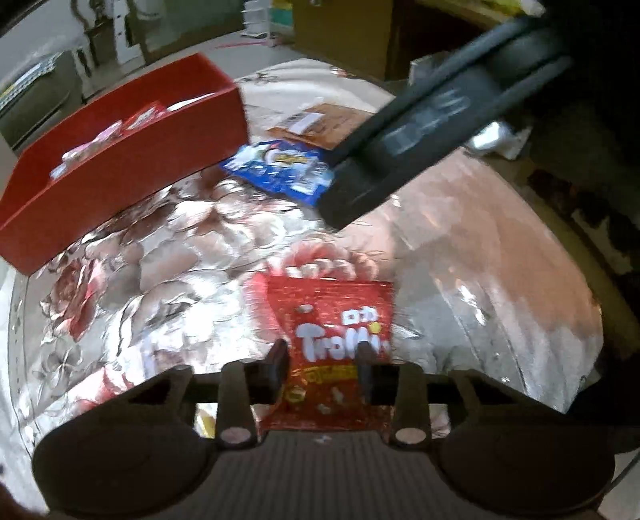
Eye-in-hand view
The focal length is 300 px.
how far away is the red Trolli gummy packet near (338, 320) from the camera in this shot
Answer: 15.6 cm
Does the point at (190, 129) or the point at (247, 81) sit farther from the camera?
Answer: the point at (247, 81)
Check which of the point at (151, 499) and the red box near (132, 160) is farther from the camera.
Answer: the red box near (132, 160)
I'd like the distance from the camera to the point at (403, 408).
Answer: 7.1 cm
